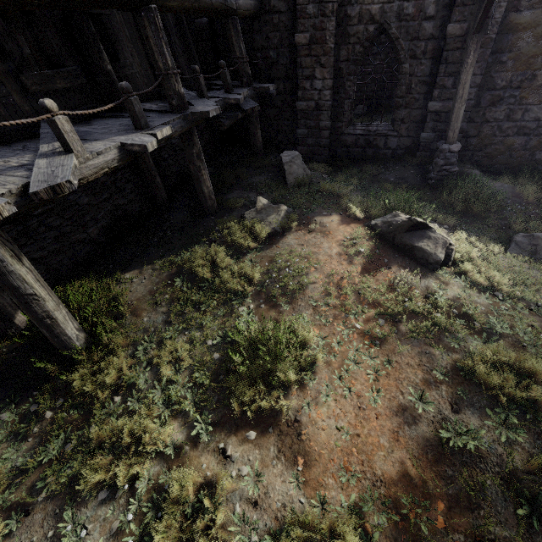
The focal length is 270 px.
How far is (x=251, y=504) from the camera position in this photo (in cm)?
312

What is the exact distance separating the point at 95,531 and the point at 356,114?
21.4m

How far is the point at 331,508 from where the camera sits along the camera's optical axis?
2975mm

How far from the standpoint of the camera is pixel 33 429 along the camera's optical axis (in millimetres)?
3906

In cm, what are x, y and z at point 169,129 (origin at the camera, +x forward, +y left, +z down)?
(525, 196, -275)

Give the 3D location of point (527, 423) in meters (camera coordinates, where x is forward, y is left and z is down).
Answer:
(3.27, -3.09, 1.83)

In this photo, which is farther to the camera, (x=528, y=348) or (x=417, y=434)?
(x=528, y=348)

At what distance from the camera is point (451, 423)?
3.35m

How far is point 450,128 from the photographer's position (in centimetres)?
830

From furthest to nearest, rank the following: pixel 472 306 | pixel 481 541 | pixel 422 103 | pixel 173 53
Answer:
pixel 422 103
pixel 173 53
pixel 472 306
pixel 481 541

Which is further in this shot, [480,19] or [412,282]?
[480,19]

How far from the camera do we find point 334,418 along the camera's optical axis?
142 inches

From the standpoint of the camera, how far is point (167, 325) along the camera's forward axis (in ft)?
16.9

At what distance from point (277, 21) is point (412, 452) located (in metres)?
12.7

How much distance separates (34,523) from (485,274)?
757 centimetres

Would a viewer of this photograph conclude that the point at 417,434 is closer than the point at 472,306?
Yes

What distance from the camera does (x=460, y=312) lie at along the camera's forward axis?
14.5ft

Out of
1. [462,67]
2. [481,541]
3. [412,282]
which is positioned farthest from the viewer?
[462,67]

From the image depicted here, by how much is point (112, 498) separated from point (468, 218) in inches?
389

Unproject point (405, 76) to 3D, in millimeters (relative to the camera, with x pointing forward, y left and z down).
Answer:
(9383, -4647, -6729)

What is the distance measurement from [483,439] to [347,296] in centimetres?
256

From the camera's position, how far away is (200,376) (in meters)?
4.16

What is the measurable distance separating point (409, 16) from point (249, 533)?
42.4 feet
